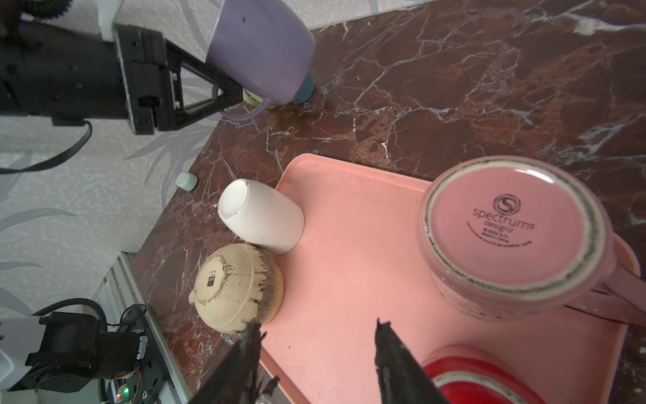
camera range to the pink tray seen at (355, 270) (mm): 275
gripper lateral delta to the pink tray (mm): right by 46
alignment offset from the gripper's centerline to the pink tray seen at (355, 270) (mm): right by 46, down by 102
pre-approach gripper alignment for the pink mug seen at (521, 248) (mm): right by 107, up by 15
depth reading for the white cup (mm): 277
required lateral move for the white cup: left
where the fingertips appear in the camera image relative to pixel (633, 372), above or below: above
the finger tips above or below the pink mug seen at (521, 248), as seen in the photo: below
